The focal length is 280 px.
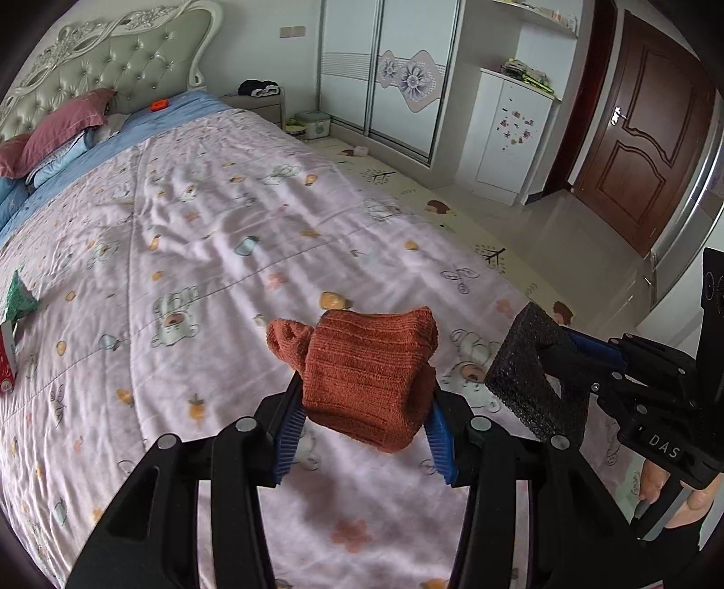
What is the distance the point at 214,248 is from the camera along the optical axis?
225 mm

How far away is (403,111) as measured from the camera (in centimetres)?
128.4

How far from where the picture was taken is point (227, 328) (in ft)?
0.573

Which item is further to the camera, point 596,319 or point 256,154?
point 596,319

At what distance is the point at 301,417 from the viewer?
96 millimetres

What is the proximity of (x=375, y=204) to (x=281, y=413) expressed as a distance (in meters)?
0.253

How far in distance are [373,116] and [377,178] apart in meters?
0.509

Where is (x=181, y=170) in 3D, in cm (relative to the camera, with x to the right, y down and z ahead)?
(-29.2, -21.3, 33.8)

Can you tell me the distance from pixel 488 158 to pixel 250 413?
5.189 ft

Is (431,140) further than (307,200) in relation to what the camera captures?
Yes

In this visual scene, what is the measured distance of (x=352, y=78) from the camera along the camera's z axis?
1.396 metres

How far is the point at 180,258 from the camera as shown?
0.216 m

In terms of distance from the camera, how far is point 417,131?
1.292 metres

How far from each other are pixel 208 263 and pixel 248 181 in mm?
156

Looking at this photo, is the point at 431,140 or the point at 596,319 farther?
the point at 431,140

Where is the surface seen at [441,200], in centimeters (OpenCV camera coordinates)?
(40.5, -53.1, 133.9)

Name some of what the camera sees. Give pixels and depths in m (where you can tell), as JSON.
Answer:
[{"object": "pink quilt", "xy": [216, 236], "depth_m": 0.235}, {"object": "red packet", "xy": [5, 362]}, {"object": "green wrapper", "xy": [19, 298]}, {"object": "rust-orange sock", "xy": [367, 376], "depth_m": 0.090}]

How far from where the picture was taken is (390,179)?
142.3cm
